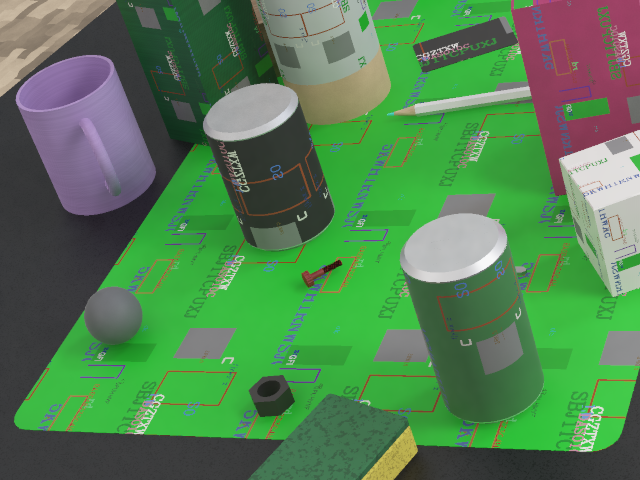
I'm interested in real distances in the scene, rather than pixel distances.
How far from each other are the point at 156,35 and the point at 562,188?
0.374 meters

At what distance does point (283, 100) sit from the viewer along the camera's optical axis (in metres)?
1.199

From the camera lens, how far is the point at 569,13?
1.106 m

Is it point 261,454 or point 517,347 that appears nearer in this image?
point 517,347

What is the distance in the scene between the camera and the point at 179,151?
1409 millimetres

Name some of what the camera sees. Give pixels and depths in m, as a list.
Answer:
- ball (113, 315): 1.173 m
- can (473, 317): 0.967 m

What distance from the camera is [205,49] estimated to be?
1345 millimetres

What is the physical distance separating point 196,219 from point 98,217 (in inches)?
3.82

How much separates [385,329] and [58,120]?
0.352m

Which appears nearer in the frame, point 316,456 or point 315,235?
point 316,456

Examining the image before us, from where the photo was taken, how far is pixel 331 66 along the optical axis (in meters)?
1.341

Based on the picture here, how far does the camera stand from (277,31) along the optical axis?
4.380 feet

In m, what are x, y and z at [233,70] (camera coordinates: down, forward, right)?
(-0.143, 1.375, -0.073)

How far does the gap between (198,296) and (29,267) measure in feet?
0.585

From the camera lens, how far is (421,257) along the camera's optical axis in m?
0.972

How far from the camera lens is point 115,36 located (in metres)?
1.633

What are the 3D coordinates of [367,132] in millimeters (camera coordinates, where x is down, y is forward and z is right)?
(-89, 1346, 39)

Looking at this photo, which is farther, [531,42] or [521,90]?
[521,90]
